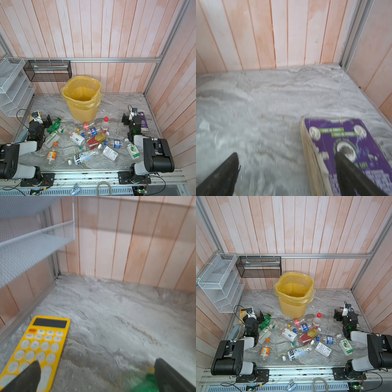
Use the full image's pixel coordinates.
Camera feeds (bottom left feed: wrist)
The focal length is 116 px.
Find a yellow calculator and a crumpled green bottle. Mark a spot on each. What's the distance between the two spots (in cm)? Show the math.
Yellow calculator: pixel (35, 351), depth ≈ 21.7 cm
Crumpled green bottle: pixel (141, 389), depth ≈ 16.2 cm
Gap in the image plane ≈ 18.0 cm
Depth gap = 21.7 − 16.2 = 5.5 cm
Total distance = √(gap in the image plane² + depth gap²) = √(18.0² + 5.5²) = 18.8 cm
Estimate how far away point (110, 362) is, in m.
0.22
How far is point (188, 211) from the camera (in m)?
0.33
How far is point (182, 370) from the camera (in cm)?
21.6
